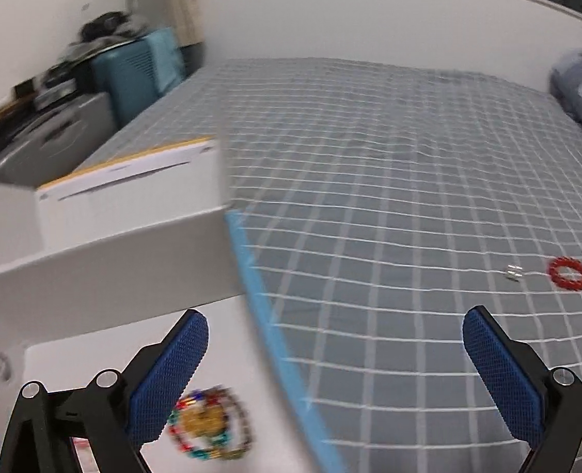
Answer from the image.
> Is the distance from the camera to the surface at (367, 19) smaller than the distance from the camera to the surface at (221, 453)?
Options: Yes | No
No
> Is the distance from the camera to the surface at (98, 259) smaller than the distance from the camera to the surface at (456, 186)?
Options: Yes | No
Yes
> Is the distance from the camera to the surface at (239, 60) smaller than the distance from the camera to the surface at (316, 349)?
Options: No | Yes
No
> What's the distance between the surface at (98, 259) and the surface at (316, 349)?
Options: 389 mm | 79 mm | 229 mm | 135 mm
229 mm
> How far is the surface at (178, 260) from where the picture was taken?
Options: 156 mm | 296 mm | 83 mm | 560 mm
296 mm
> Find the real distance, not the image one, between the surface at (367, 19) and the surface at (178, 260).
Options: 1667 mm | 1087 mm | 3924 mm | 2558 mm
1087 mm
